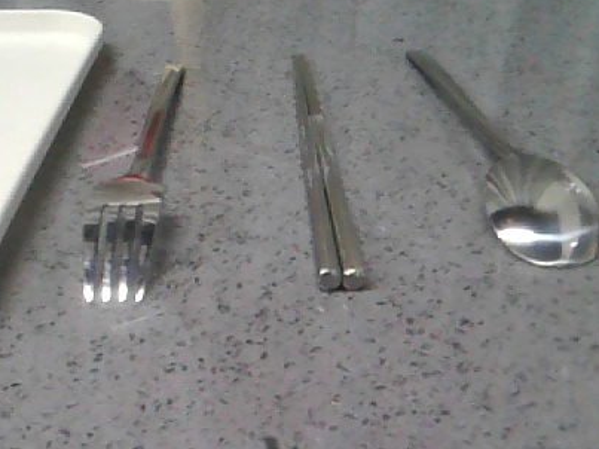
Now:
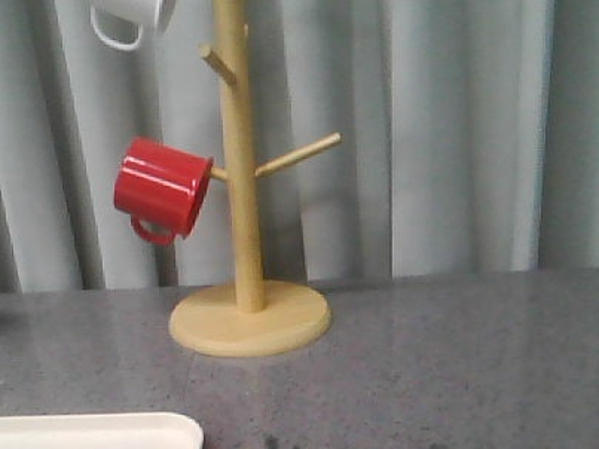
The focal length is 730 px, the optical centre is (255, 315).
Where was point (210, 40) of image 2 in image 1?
out of view
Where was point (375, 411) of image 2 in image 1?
[335, 26]
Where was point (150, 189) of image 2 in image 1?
out of view
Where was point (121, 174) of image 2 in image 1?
out of view
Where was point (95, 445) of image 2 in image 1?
out of view
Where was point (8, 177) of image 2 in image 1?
out of view
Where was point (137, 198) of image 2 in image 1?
out of view
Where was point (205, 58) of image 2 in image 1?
out of view
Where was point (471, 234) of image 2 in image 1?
out of view
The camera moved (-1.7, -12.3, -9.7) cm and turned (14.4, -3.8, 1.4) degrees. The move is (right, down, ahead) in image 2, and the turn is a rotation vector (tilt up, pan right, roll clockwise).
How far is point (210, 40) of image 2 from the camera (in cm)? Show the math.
Same point in image 1: out of view, so can't triangulate
Depth ≈ 68.7 cm
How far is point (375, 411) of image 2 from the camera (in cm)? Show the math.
Same point in image 1: (335, 26)
Lens distortion: small
With the camera's turn undone = (335, 26) rotated by (-14.4, 3.8, -1.4) degrees = (373, 219)
Shift in y = 219 − 411 = -192 px
Pixels from centre = 219 − 315 = -96 px
Depth = (focal length × move down − pixels from centre × move ahead) / shift = (730 × (-12.3) − (-96) × (-9.7)) / (-192) = (-8979 − 931.2) / (-192) = -9910.2 / (-192) = 51.6 cm
